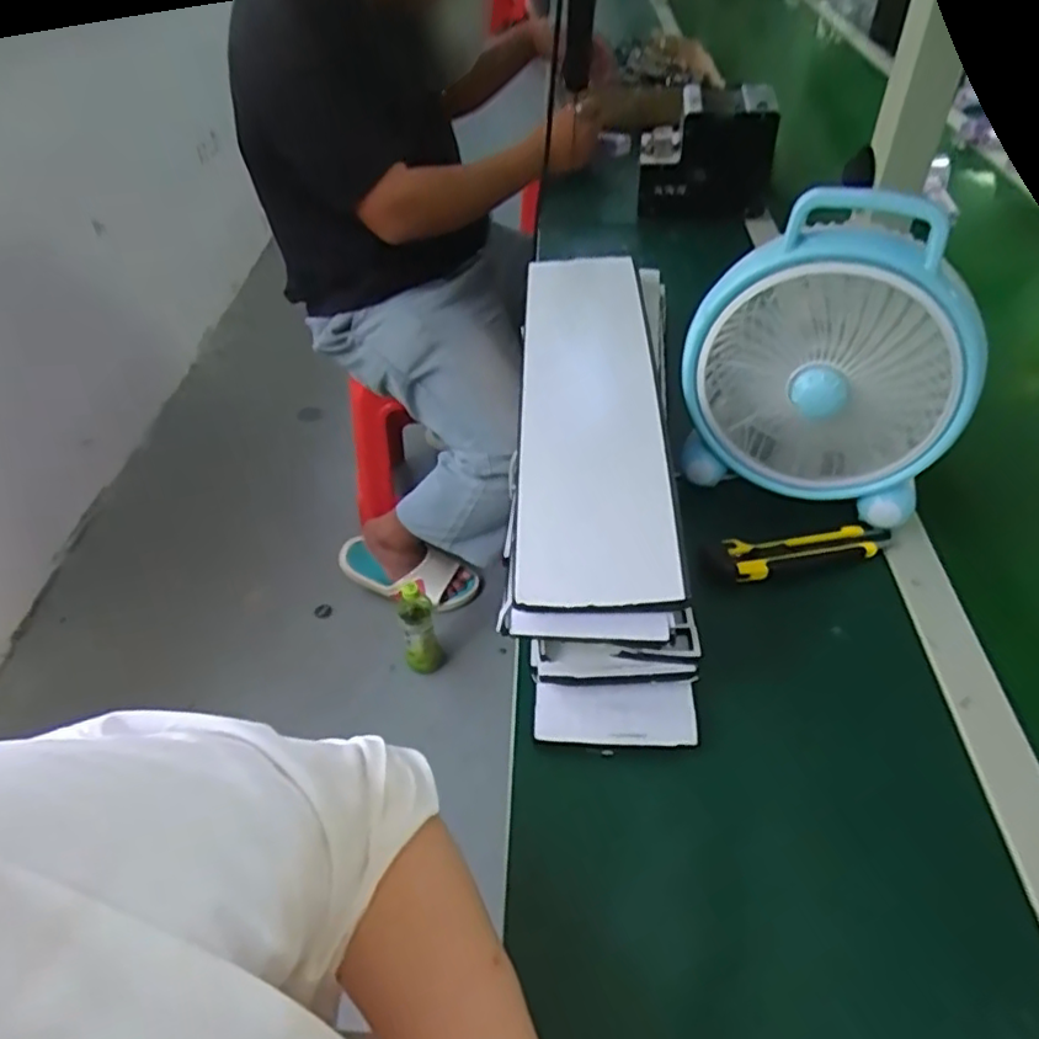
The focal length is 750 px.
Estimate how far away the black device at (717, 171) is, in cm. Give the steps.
Opposite edges: (639, 165), (773, 165)
Real size ≈ 18.9 cm
Size in pixels = 773 − 639 = 134 px
Depth = focal length × real size ÷ size in pixels = 750 × 18.9 ÷ 134 = 105.8 cm
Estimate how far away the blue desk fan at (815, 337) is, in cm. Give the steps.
Opposite edges: (871, 188), (873, 528)
Real size ≈ 27.1 cm
Size in pixels = √((873 − 871)² + (528 − 188)²) = 340 px
Depth = focal length × real size ÷ size in pixels = 750 × 27.1 ÷ 340 = 59.8 cm
